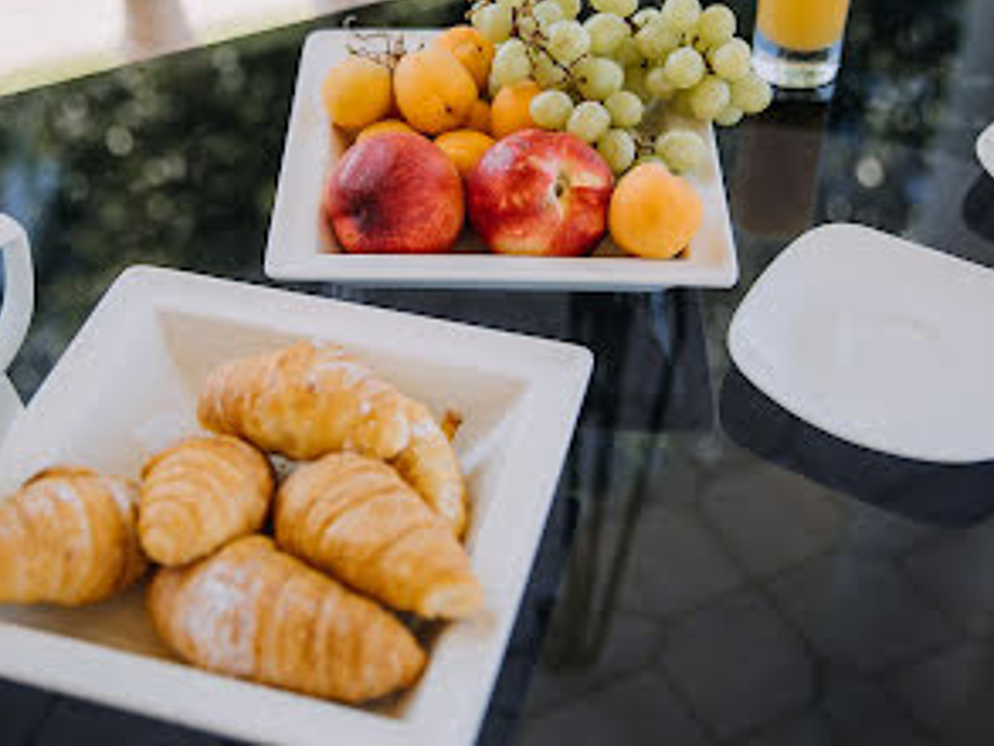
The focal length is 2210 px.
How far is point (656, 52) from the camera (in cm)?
110.1
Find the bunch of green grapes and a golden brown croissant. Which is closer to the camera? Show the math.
Bunch of green grapes: pixel (619, 62), depth ≈ 111.2 cm
Golden brown croissant: pixel (283, 625), depth ≈ 81.8 cm
Compare the depths: 81.8 < 111.2
Closer to the camera: golden brown croissant
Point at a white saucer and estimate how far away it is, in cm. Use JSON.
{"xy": [904, 347], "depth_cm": 100.7}
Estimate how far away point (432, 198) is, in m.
1.02
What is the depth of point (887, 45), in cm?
123.3
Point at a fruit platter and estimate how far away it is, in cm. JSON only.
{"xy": [517, 140], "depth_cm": 102.7}
